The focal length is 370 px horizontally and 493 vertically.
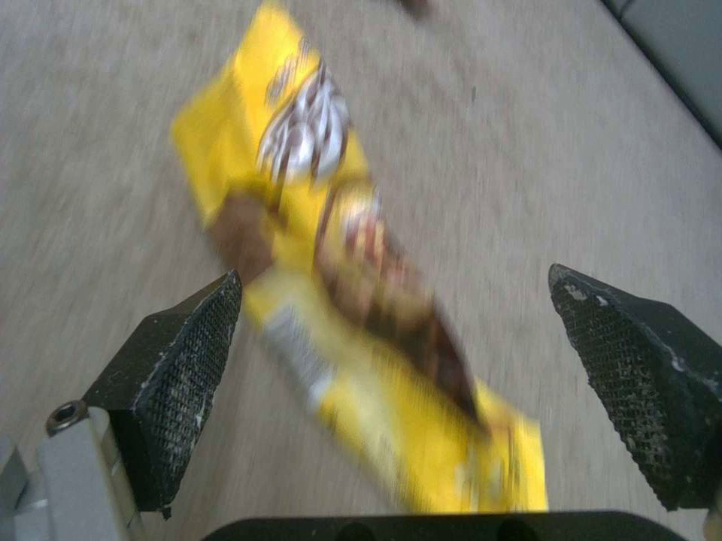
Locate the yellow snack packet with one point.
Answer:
[353, 279]

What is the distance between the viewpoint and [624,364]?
91 mm

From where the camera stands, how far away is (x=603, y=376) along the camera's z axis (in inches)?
3.95
